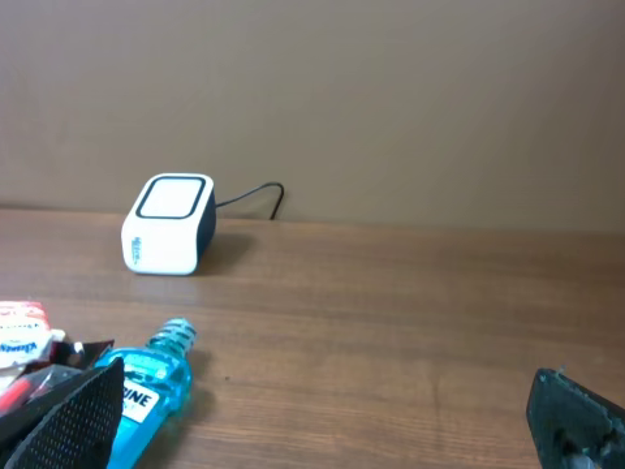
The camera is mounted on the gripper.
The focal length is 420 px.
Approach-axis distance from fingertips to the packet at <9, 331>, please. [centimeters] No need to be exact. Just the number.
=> 19
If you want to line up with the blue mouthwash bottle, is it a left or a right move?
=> left
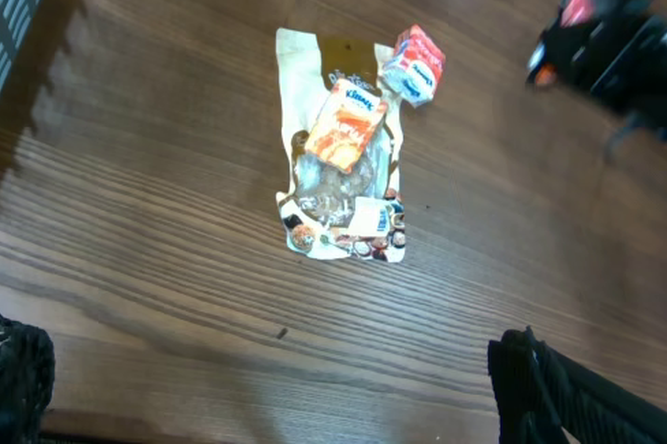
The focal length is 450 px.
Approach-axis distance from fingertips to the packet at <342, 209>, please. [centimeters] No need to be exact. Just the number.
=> 31
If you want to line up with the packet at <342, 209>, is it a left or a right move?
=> right
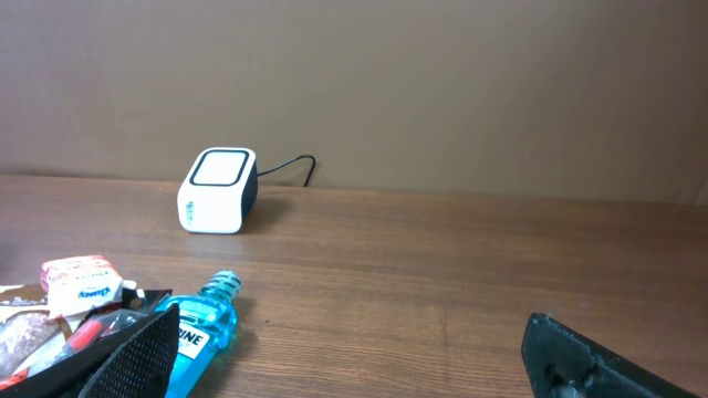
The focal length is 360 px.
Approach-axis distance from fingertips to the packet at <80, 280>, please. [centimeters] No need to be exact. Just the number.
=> 19
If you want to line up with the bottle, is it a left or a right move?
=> left
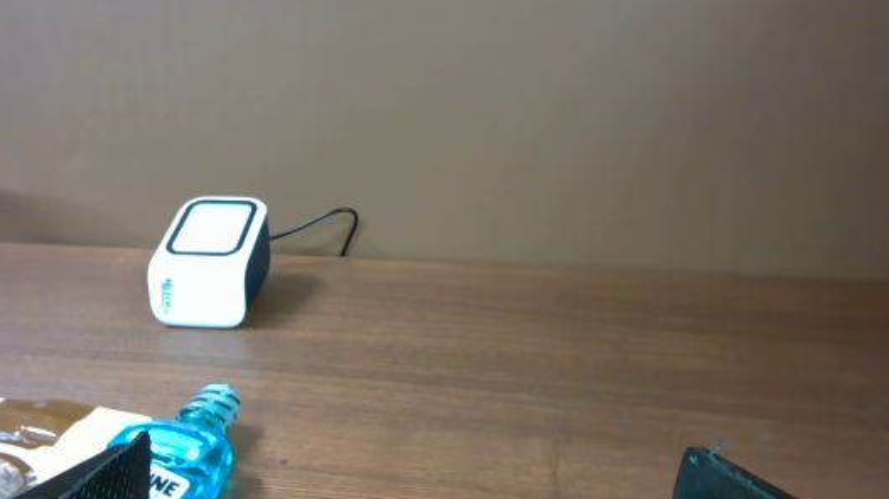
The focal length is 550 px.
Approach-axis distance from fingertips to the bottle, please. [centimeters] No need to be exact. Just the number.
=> 17
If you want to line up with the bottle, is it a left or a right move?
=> left
